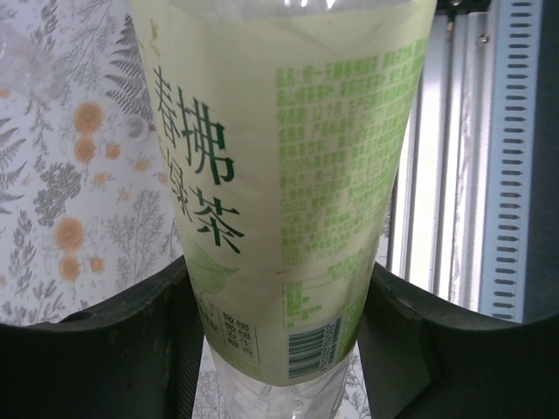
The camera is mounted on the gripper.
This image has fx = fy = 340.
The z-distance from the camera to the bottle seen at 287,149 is 0.056 m.
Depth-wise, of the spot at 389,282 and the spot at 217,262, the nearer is the spot at 217,262.
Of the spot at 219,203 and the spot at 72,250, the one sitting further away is the spot at 72,250.
